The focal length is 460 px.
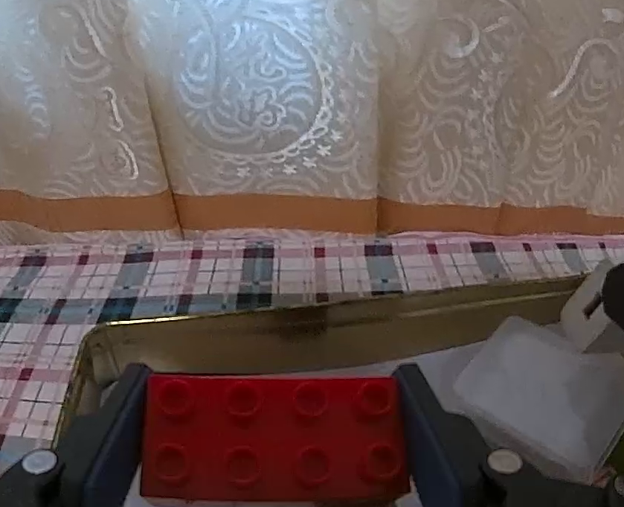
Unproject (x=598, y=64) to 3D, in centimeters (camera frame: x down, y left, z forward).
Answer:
(-13.5, -21.1, 26.2)

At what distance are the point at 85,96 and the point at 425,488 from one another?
0.283 metres

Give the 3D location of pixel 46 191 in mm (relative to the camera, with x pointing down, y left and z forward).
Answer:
(-48, 200, 301)

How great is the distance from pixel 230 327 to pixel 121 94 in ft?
0.566

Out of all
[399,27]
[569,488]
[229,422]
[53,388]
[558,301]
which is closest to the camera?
[569,488]

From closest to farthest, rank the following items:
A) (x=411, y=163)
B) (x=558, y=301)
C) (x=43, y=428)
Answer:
(x=43, y=428), (x=558, y=301), (x=411, y=163)

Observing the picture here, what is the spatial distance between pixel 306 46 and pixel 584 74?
0.664 ft

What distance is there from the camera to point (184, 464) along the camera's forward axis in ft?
0.294

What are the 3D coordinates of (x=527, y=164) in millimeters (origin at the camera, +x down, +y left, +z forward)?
(-68, -167, 318)

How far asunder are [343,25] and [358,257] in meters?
0.155

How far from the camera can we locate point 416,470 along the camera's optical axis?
9.2 centimetres

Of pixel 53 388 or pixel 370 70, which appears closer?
pixel 53 388

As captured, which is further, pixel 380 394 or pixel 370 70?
pixel 370 70

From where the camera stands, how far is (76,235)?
0.316 meters

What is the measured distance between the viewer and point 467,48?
26.5 cm

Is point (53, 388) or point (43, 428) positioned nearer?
point (43, 428)

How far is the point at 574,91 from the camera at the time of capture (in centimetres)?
27.7

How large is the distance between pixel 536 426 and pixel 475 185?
8.16 inches

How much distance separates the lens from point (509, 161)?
0.317m

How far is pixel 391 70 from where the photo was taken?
0.279m

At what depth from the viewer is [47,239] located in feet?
1.032

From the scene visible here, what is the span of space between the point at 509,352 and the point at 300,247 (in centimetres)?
16.8

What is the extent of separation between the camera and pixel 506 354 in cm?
19.8
